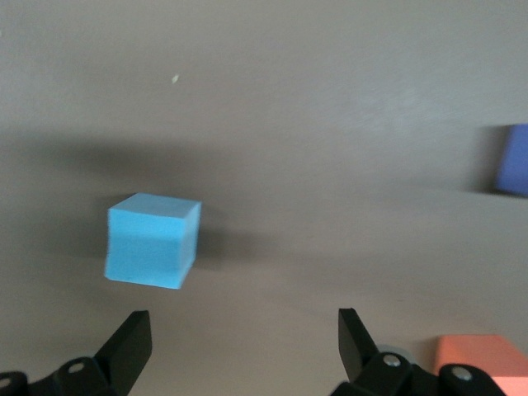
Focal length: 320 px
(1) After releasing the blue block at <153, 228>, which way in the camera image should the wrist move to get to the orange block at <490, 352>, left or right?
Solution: Right.
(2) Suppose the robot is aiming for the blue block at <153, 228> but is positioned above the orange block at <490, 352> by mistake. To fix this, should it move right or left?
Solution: Left.
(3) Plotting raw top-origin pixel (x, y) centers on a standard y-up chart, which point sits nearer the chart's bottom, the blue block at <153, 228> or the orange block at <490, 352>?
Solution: The blue block.
